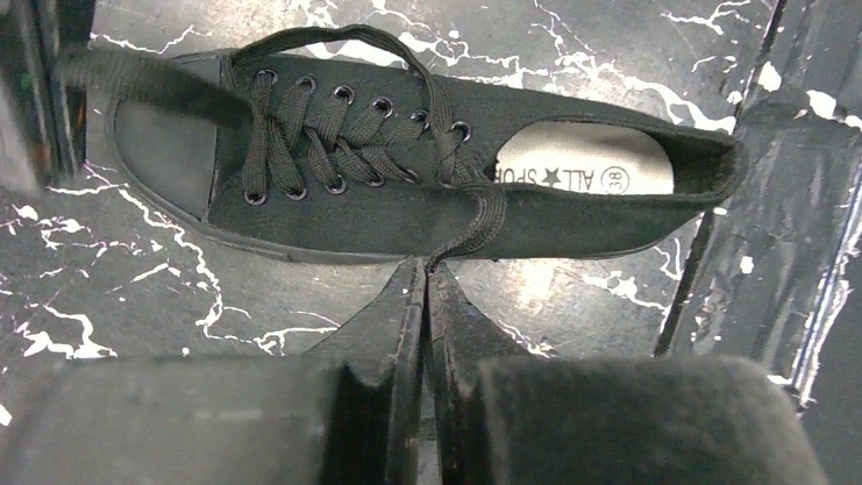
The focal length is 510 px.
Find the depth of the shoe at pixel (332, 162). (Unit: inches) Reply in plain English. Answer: The shoe at pixel (332, 162) is at a depth of 7.7 in.
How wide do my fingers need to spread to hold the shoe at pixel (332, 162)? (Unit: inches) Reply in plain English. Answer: The real width of the shoe at pixel (332, 162) is roughly 3.9 in.
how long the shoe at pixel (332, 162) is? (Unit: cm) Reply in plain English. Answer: The true length of the shoe at pixel (332, 162), not its pixel size, is 24.0 cm.
